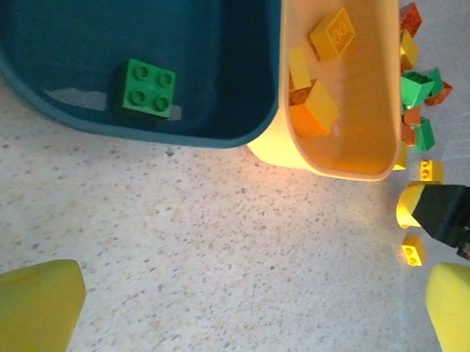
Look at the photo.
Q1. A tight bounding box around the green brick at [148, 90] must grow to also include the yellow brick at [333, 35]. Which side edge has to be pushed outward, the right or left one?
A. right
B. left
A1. A

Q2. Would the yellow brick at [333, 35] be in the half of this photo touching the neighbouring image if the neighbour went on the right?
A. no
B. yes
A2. B

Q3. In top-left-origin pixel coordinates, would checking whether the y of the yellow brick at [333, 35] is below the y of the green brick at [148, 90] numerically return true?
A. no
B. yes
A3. B

